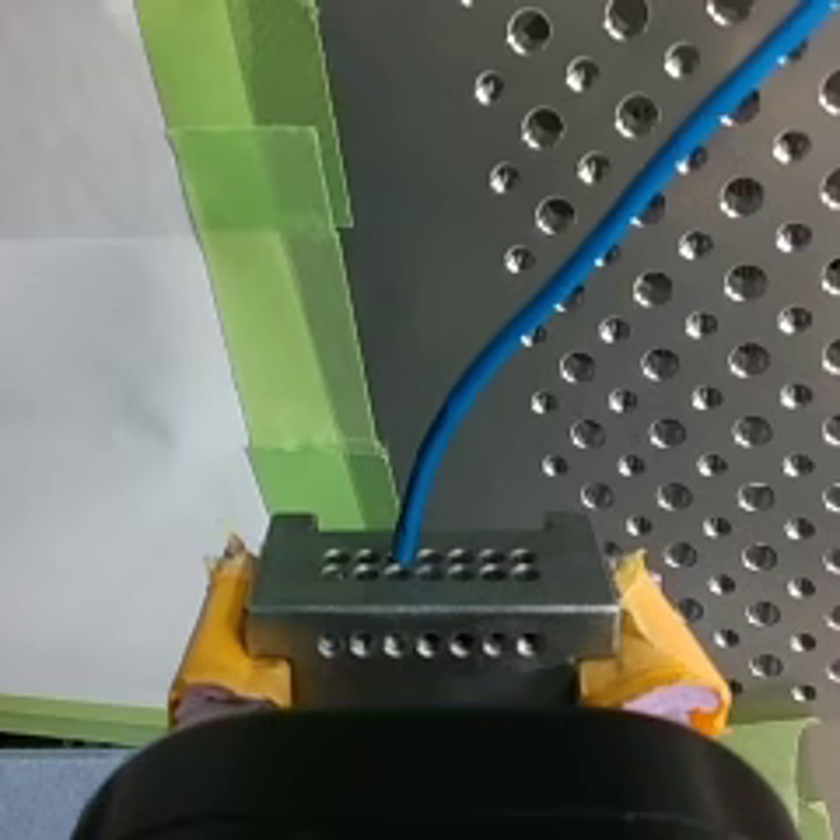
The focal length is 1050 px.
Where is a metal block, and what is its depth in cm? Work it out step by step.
Location: (470, 624)
Opposite edges: (250, 610), (617, 610)
Size in pixels = 617 - 250 = 367 px
True size ≈ 4.2 cm
Distance = focal length × true size / size in pixels = 1050 × 4.2 / 367 = 12.0 cm
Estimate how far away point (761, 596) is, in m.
0.290
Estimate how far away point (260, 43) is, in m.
0.239
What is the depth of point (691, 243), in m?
0.240
